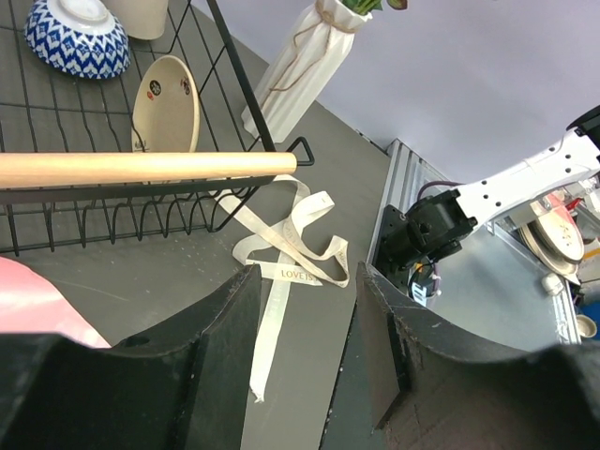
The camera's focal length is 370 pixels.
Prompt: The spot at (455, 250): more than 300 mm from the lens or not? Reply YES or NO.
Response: YES

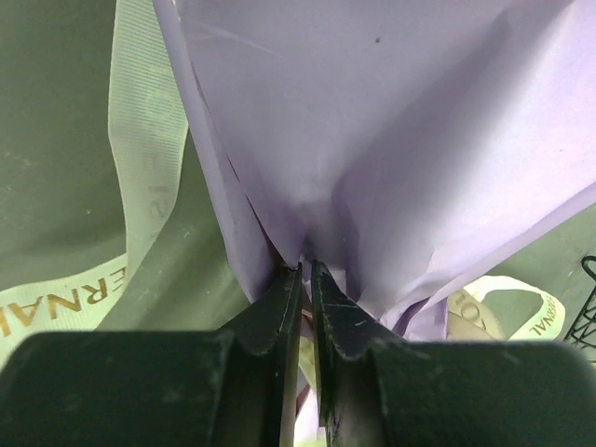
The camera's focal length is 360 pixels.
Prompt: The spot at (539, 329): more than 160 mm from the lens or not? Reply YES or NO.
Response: YES

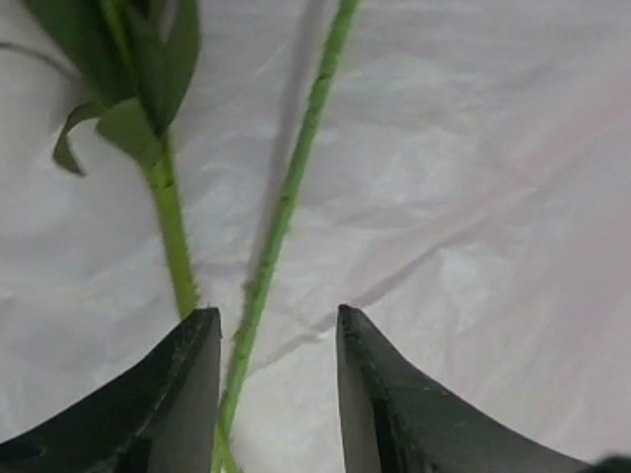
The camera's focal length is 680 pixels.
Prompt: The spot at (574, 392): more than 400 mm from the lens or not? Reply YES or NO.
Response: NO

